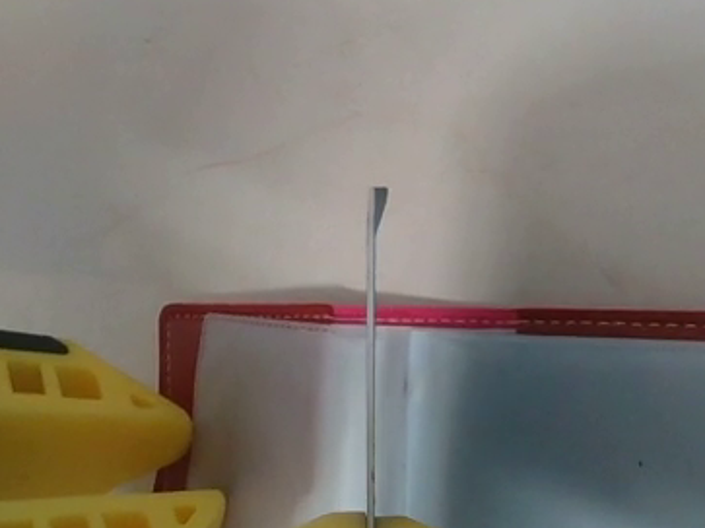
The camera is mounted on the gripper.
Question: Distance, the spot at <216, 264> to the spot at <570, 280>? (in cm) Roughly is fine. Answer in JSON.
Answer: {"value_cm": 9}

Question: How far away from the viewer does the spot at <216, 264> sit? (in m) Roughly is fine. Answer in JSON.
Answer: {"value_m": 0.20}

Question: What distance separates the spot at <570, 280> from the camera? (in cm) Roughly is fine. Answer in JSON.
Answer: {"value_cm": 15}

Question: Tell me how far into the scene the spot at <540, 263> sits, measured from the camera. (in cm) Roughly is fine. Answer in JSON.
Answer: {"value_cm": 15}

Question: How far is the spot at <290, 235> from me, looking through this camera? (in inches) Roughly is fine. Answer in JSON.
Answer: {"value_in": 7}

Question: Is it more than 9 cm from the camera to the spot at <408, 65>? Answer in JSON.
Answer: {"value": true}

